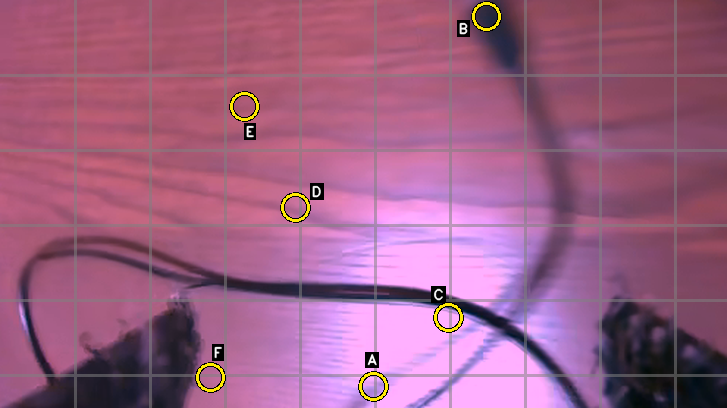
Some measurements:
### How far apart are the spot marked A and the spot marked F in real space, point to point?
Approx. 4.3 in

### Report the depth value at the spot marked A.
Approx. 10.4 in

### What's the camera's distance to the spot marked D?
Approx. 9.9 in

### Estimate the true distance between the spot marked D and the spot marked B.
Approx. 5.2 in

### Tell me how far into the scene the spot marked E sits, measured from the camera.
Approx. 9.7 in

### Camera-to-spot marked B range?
Approx. 7.7 in

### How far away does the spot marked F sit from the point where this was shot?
Approx. 12.0 in

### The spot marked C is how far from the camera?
Approx. 9.4 in

